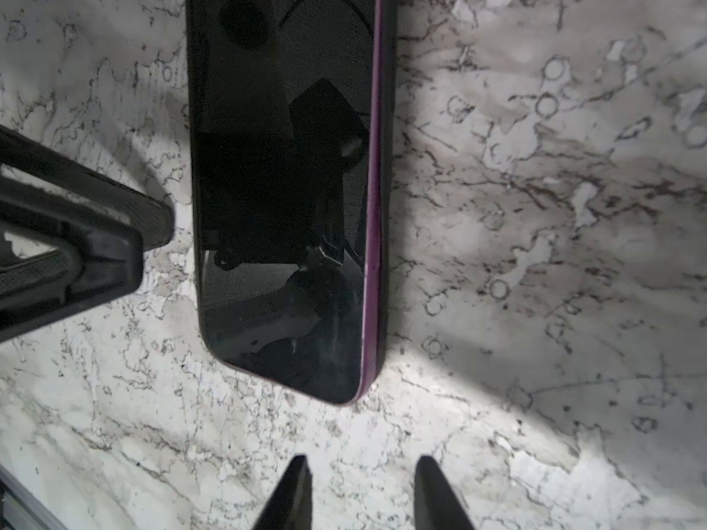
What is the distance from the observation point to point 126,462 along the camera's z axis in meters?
0.209

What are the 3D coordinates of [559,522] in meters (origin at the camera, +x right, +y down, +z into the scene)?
(0.061, 0.071, 0.118)

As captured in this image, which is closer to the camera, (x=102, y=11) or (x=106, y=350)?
(x=102, y=11)

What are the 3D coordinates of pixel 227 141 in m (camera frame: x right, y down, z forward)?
(-0.040, -0.037, 0.128)

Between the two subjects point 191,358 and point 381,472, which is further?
point 191,358

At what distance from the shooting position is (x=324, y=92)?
0.111 m

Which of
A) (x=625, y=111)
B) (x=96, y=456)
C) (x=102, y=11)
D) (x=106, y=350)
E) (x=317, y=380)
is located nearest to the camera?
(x=625, y=111)

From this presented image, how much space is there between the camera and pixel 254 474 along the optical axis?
0.557 ft

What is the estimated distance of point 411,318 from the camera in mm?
127

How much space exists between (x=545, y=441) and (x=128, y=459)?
0.199 metres

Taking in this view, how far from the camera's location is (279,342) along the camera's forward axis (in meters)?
0.131

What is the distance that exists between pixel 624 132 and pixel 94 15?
0.644ft

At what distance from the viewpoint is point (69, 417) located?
0.226 meters

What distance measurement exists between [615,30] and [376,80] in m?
0.058

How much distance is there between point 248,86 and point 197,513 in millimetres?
179

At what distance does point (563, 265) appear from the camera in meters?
0.105

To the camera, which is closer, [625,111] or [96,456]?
[625,111]

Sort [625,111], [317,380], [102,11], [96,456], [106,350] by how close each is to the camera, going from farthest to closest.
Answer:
[96,456] > [106,350] > [102,11] > [317,380] > [625,111]

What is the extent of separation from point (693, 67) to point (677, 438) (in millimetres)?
85

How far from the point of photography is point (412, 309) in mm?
126

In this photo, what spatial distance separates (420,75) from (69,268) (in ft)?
0.339

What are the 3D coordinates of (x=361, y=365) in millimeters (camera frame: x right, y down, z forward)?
(2, 28, 119)

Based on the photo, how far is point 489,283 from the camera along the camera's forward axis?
114 mm
